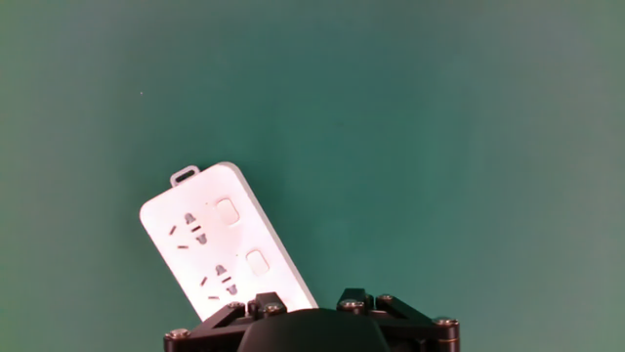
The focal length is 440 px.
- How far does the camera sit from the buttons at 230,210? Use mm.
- around 308 mm
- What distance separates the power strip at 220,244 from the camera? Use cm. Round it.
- around 31 cm
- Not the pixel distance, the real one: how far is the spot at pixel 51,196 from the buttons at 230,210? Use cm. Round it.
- around 14 cm
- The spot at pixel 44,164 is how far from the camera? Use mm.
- around 324 mm
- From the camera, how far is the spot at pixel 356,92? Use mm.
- around 329 mm
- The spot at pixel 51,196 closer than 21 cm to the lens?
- no
